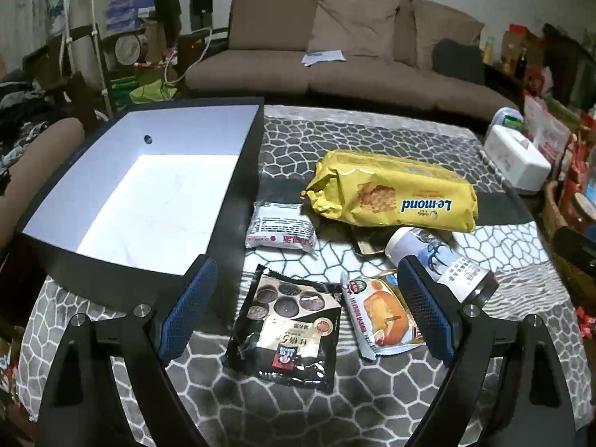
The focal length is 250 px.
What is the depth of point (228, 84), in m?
1.084
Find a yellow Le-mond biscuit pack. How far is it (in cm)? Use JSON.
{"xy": [394, 195], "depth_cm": 28.1}
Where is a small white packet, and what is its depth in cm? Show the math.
Pixel: (282, 230)
Edge pixels: (280, 248), (284, 202)
Span in the image = sqrt((284 - 280)^2 + (248 - 202)^2) = 46 px
Physical span ≈ 5.7 cm
Distance from the camera = focal length * physical span / span in the image = 250 * 5.7 / 46 = 31.0 cm
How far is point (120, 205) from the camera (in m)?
0.346
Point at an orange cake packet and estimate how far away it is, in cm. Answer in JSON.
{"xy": [384, 312], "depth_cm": 21.2}
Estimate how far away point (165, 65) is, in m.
1.124
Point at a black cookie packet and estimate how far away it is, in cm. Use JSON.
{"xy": [286, 325], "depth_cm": 22.2}
